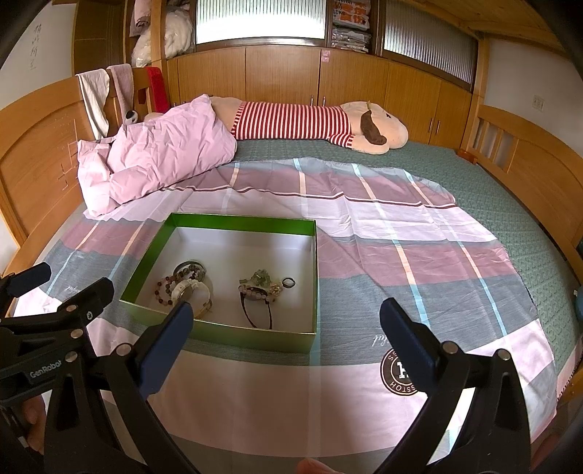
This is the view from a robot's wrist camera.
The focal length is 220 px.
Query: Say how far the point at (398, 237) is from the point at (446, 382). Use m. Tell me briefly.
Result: The point at (446, 382) lies at a distance from the point at (398, 237) of about 0.469 m.
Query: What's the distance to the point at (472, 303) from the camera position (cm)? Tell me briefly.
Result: From where the picture was taken, the point at (472, 303) is about 32.1 cm away.
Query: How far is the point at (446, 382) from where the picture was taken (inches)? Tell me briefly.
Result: The point at (446, 382) is at a depth of 1.8 in.
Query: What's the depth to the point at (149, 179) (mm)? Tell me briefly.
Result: The estimated depth of the point at (149, 179) from the camera is 542 mm.
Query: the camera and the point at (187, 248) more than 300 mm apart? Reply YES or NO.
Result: YES
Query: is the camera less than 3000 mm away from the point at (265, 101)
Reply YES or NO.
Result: YES
